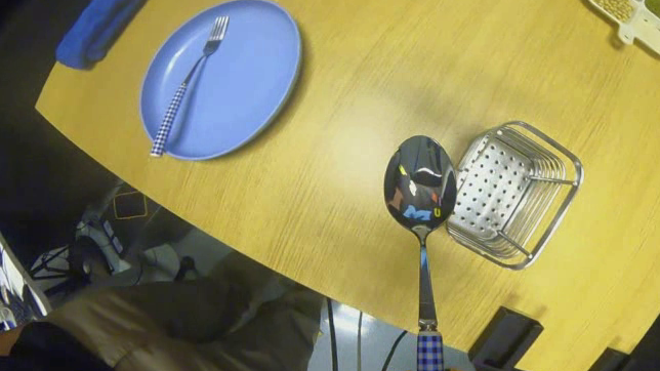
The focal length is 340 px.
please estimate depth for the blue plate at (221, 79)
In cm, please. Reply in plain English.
Relative to the camera, the blue plate at (221, 79) sits at a depth of 35.2 cm.
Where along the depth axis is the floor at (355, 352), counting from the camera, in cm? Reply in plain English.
The estimated depth of the floor at (355, 352) from the camera is 103.8 cm.
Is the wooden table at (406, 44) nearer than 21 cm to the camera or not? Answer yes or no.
No.
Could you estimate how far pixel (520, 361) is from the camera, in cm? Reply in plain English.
Seen from the camera, pixel (520, 361) lies at a depth of 29.4 cm.
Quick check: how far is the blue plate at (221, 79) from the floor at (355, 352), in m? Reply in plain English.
The floor at (355, 352) lies at a distance from the blue plate at (221, 79) of about 1.065 m.
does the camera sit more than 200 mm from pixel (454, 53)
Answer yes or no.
Yes.
